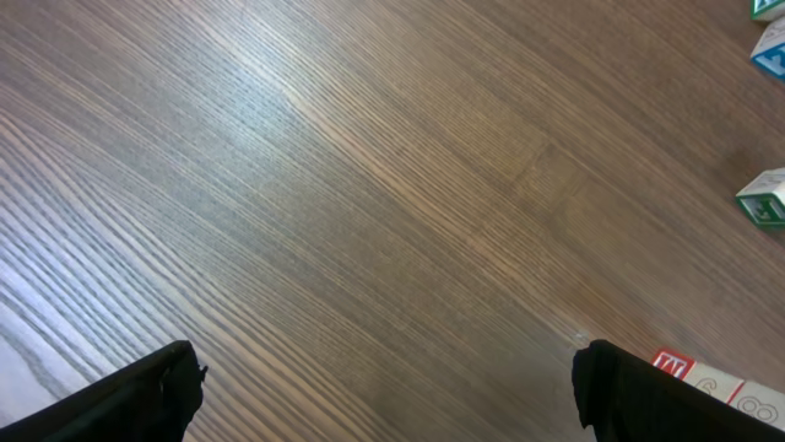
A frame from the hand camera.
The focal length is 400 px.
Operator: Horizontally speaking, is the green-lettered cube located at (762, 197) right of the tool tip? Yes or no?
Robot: yes
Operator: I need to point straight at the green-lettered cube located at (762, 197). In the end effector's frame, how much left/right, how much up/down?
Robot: right 9.9 inches, then down 1.2 inches
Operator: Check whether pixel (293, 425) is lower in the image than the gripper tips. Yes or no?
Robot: yes
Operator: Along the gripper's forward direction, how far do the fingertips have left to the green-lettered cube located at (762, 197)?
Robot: approx. 7.1 inches
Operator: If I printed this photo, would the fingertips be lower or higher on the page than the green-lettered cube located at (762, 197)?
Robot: lower
